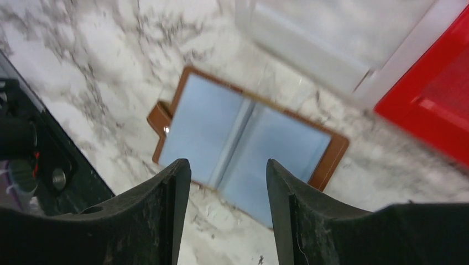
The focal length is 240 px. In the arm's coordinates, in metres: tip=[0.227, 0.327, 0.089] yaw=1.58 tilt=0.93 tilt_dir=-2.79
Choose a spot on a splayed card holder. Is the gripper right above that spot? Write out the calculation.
Splayed card holder: pixel (222, 128)
Where the gripper would land: (261, 154)
Gap right in the image: about -0.035 m
Gap up in the image: about 0.023 m
Image right, in the arm's axes = (cos(yaw), sin(yaw)) = (cos(1.58), sin(1.58)) = (-0.009, 1.000)
Image up, in the arm's axes = (-sin(yaw), cos(yaw)) = (-1.000, -0.009)
Move = gap right * image right + gap up * image up = -0.035 * (-0.009, 1.000) + 0.023 * (-1.000, -0.009) = (-0.023, -0.035) m
Goal = tip + move = (0.227, 0.327) + (-0.023, -0.035) = (0.204, 0.292) m
Length of the move = sqrt((-0.023)^2 + (-0.035)^2) = 0.042 m
Lined up (within 0.02 m)? 0.042 >= 0.02, so no
